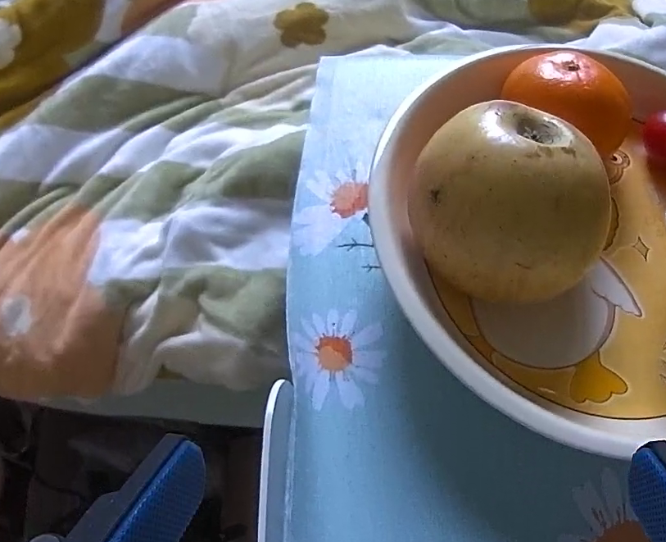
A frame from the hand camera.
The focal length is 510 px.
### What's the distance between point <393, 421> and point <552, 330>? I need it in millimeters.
68 mm

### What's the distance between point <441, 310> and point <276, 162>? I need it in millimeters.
292 mm

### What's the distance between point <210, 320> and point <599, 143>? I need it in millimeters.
321 mm

